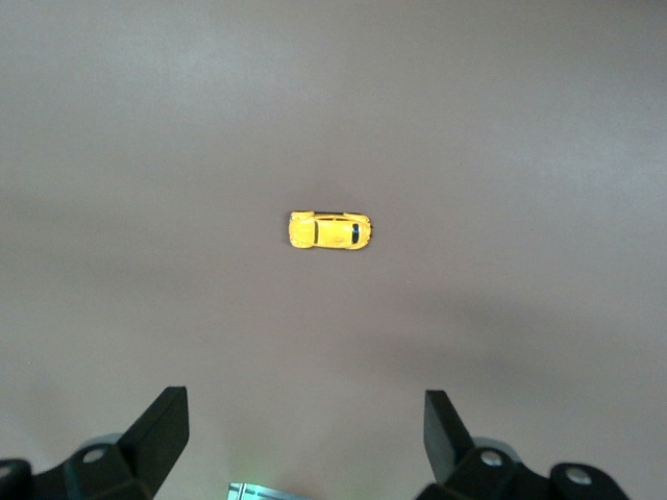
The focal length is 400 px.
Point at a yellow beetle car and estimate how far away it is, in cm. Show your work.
Pixel: (329, 229)
Edge pixels: (289, 229), (370, 231)
Span in the image = √((370 - 289)² + (231 - 229)²) = 81 px
Real span ≈ 10.4 cm
Depth = focal length · real span / span in the image = 400 · 10.4 / 81 = 51.4 cm
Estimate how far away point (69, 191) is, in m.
0.55
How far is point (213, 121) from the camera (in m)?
0.52
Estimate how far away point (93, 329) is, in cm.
59.2
